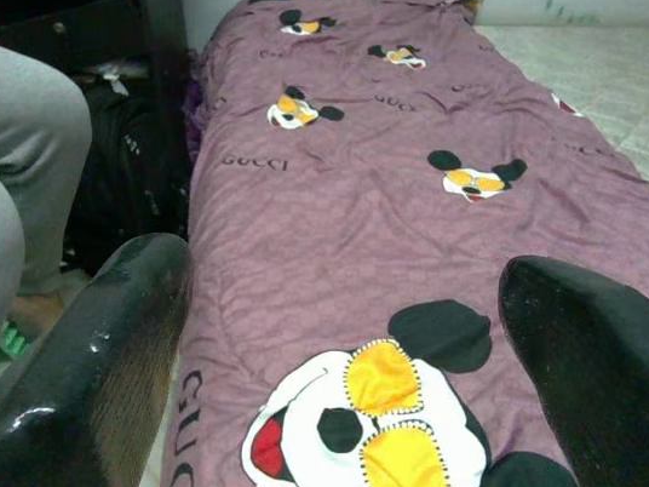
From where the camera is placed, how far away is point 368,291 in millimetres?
539

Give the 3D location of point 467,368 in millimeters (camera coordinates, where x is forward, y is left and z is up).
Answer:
(459, -132, -116)

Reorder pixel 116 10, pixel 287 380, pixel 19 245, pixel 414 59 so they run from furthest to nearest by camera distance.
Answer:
1. pixel 414 59
2. pixel 116 10
3. pixel 19 245
4. pixel 287 380

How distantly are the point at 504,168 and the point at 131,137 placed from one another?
2.370ft

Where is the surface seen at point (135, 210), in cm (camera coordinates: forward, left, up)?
(100.8, 39.1, 6.9)

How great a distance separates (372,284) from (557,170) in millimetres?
382

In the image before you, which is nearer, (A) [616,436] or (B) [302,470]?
(A) [616,436]

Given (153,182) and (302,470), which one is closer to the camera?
(302,470)

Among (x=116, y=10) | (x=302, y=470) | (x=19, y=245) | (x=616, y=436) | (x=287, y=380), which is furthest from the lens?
(x=116, y=10)

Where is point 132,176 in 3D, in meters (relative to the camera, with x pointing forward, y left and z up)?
(0.983, 0.387, 0.136)

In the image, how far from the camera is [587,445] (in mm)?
74

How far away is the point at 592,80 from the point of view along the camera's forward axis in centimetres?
107.7

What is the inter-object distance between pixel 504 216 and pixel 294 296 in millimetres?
306

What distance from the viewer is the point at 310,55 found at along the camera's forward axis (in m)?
1.041

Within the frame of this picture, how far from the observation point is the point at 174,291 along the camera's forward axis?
8.8cm

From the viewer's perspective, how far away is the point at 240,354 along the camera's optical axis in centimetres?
47.5

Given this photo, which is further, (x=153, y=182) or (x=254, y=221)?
(x=153, y=182)

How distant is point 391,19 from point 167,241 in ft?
4.090

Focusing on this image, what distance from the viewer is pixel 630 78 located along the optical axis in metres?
1.100

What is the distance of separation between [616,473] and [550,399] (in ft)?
0.058

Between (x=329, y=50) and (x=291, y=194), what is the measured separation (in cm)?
51.8

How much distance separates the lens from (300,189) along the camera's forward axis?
689 mm

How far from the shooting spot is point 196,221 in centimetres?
68.7
